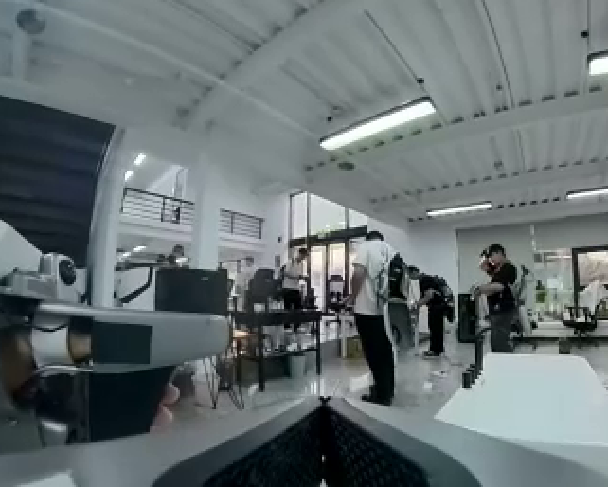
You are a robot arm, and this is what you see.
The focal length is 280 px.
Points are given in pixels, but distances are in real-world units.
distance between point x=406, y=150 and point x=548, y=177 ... 2.15 m
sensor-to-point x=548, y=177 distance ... 2.94 m
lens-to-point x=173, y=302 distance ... 1.64 m
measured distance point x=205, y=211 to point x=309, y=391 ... 1.89 m
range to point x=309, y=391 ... 2.43 m
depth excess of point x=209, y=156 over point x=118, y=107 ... 0.58 m
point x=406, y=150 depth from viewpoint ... 2.70 m
